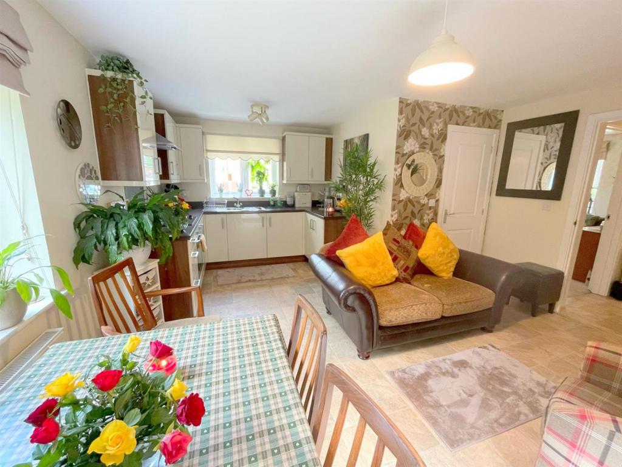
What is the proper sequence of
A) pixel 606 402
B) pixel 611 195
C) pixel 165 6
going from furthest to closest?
pixel 611 195 → pixel 165 6 → pixel 606 402

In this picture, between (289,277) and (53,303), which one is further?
(289,277)

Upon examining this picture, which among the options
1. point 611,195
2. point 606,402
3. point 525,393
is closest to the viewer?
point 606,402

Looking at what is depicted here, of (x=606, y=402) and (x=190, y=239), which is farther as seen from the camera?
(x=190, y=239)

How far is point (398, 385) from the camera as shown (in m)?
1.77

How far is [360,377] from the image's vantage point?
1838mm

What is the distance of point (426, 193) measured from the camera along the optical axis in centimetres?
322

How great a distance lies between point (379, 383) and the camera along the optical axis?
179 centimetres

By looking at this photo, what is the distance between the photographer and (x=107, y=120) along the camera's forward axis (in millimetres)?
1981

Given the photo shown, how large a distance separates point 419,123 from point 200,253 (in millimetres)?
3155

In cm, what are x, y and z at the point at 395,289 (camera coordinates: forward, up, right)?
(219, -49, 73)

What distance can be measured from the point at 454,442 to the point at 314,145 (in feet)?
13.5

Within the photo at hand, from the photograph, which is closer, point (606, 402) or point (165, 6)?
point (606, 402)

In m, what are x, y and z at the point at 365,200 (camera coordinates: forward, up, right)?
(3.19, 0.41, 0.69)

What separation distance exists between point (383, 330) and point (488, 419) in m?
0.77

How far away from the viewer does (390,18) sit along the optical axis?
148 centimetres

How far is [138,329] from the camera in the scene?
152 cm

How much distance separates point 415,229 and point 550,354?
1.48 metres

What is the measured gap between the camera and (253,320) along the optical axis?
1.24 metres

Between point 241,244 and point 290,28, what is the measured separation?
3.03 meters

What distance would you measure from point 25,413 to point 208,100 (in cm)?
322

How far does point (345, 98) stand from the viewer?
9.69 feet

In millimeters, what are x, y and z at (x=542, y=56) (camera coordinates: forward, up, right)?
(1880, 1312, 1718)
